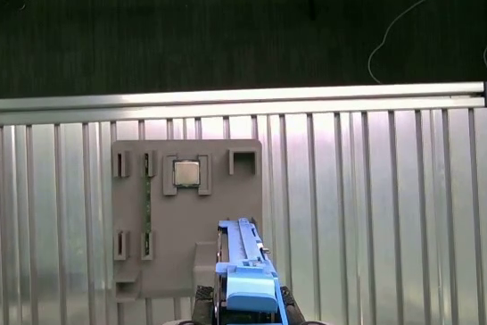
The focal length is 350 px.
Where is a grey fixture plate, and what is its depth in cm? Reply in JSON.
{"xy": [187, 204], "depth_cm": 48.4}
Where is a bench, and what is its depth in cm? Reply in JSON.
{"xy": [384, 204], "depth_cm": 50.2}
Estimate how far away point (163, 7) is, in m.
1.319
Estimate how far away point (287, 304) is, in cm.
13.0
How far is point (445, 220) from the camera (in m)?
0.505
